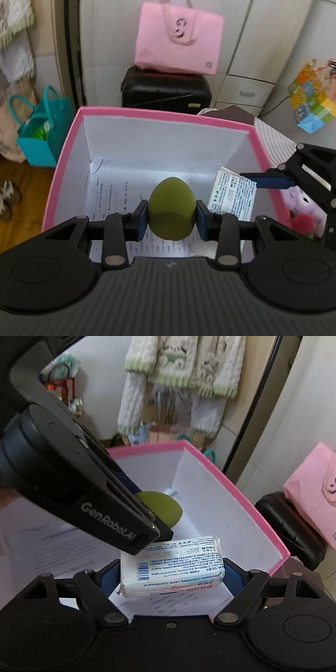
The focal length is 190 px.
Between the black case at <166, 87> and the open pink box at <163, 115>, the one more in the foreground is the open pink box.
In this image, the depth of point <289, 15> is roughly 22.2 in.
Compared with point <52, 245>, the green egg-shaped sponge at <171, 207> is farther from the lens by 2.7 in.
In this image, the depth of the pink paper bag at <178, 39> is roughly 23.1 in.
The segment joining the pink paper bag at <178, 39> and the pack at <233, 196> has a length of 25.8 in.
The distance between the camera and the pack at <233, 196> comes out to 6.0 in.
